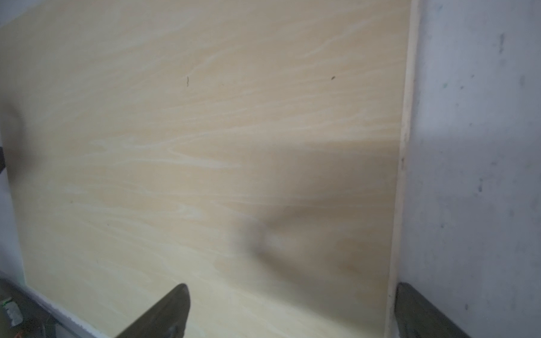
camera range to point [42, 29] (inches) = 8
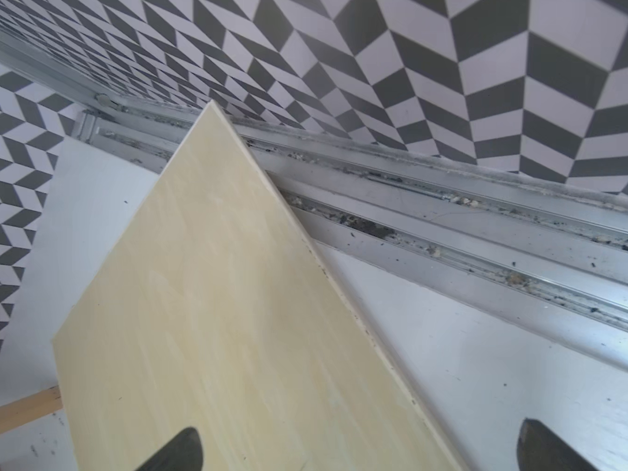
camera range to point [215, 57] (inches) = 9
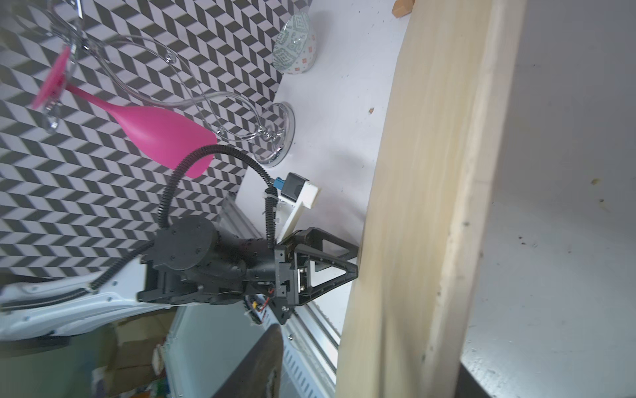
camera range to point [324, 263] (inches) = 11
